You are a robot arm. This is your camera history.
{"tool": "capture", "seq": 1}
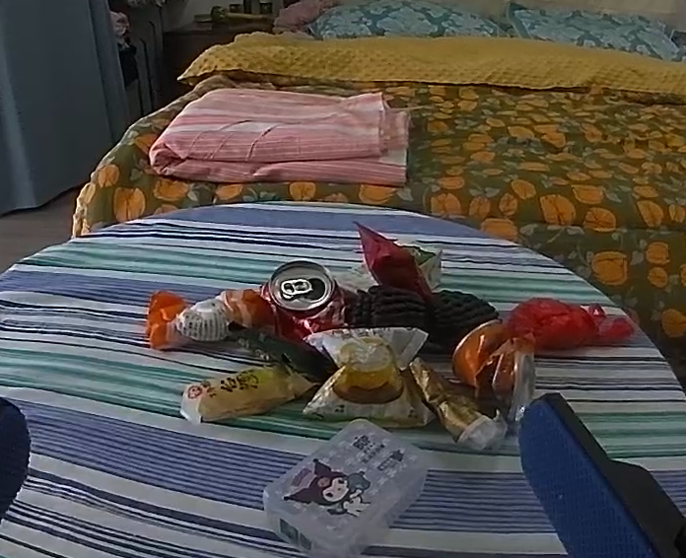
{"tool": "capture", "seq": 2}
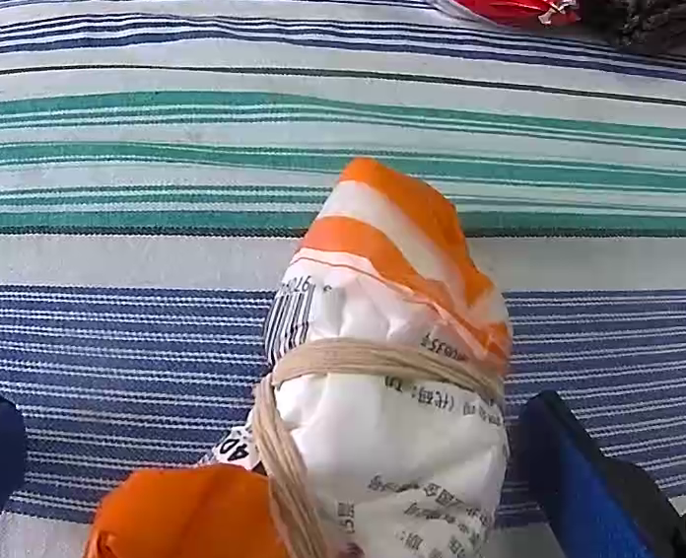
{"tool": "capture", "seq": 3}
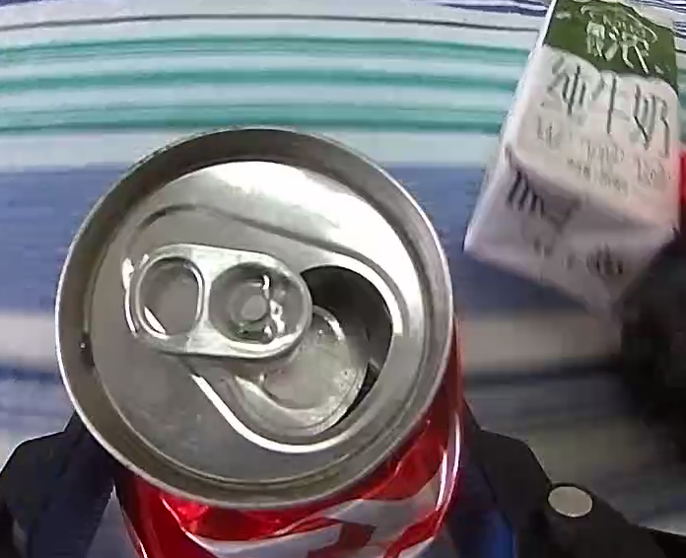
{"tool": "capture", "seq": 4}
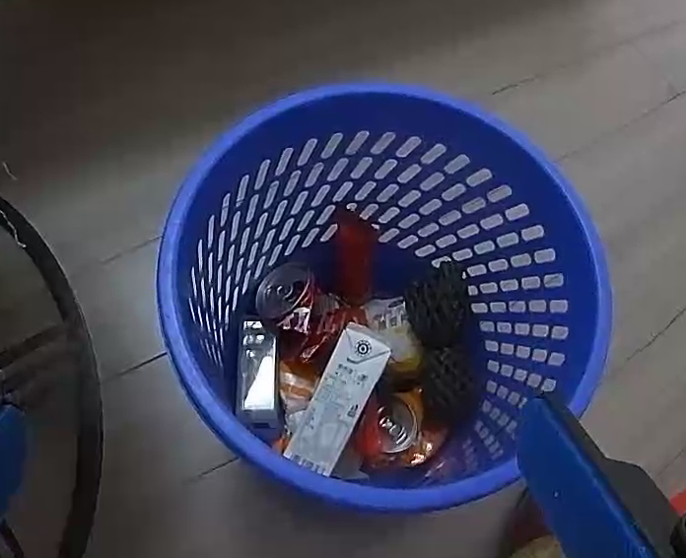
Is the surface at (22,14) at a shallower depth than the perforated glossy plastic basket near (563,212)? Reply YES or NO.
NO
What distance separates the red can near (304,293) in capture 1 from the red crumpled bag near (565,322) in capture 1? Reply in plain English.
Just about 22.3 cm.
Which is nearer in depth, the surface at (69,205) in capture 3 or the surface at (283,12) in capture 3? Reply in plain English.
The surface at (69,205) in capture 3 is the nearer one.
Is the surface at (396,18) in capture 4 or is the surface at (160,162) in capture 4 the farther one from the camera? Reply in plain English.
The surface at (396,18) in capture 4, by depth.
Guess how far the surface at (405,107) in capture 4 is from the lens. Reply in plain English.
It's about 38.3 cm away.
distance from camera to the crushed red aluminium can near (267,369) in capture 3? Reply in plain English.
Looks like 8.1 cm.
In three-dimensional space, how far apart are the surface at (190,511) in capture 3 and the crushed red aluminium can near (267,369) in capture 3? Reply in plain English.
Roughly 2.5 cm.
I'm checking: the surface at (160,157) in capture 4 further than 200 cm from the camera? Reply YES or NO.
NO
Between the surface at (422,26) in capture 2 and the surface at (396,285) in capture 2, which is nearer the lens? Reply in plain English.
Pretty sure it's the surface at (396,285) in capture 2.
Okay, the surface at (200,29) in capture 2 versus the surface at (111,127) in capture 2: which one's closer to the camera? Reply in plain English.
The surface at (111,127) in capture 2 sits closer.
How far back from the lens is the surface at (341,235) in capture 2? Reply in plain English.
Looks like 10.2 cm.
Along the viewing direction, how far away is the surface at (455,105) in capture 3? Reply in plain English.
The surface at (455,105) in capture 3 sits about 19.9 cm away.
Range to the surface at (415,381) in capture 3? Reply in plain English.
Its depth is about 8.2 cm.
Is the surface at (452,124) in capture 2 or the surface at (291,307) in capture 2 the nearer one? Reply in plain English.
It's the surface at (291,307) in capture 2.
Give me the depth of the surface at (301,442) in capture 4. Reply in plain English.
The surface at (301,442) in capture 4 sits about 44.5 cm away.
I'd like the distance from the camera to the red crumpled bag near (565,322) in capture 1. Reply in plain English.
The camera is 49.2 cm from the red crumpled bag near (565,322) in capture 1.
